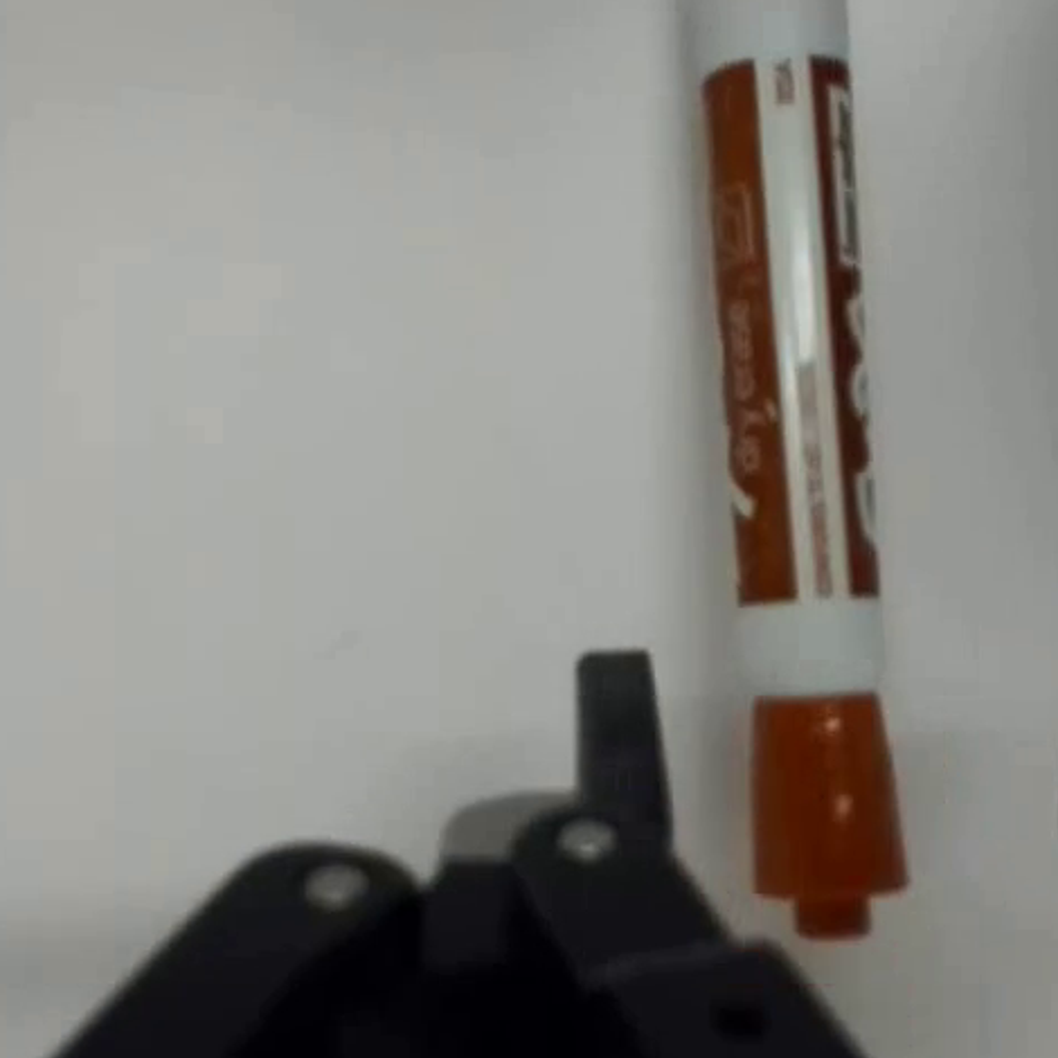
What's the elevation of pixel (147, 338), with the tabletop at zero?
0.000 m
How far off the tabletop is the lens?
0.213 m
